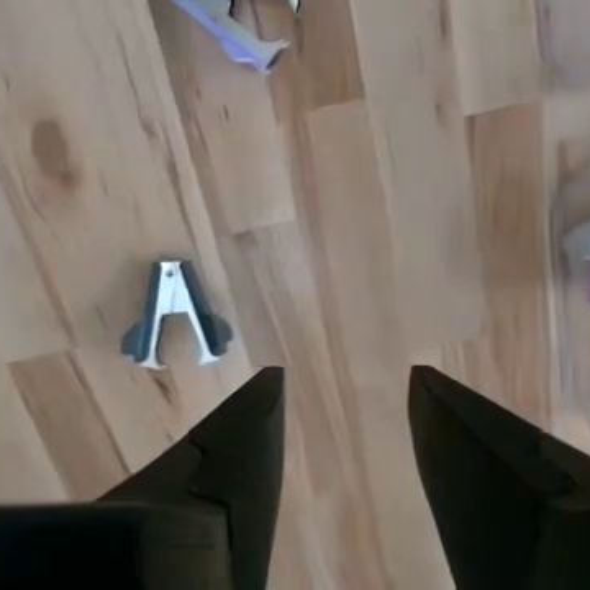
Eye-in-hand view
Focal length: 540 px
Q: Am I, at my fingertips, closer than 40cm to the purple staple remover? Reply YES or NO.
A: YES
